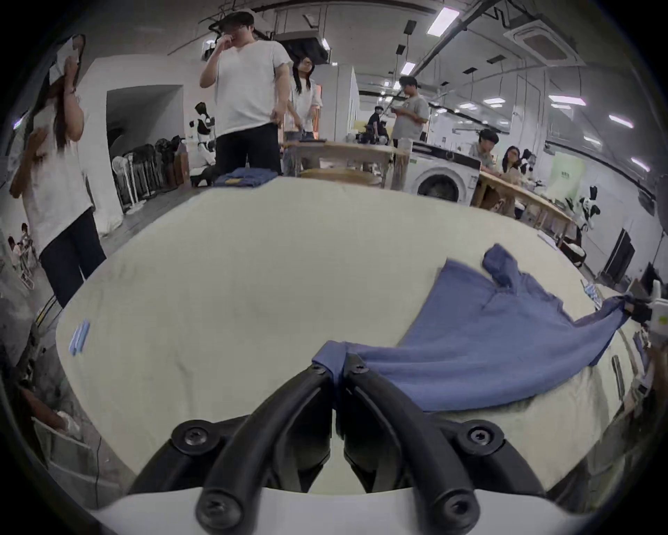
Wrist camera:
(1) What distance is the point at column 479, row 338 from the camera at, in cm?
Solution: 21.2 cm
(2) In terms of depth, which comes first from the camera: the point at column 233, row 325 or the point at column 190, row 358?
Solution: the point at column 190, row 358
(3) How far back from the lens is the point at column 202, row 126, in cm?
Solution: 221.0 cm
(4) How far is the point at column 203, row 240 from where the picture was taken, in cm?
Solution: 41.5 cm
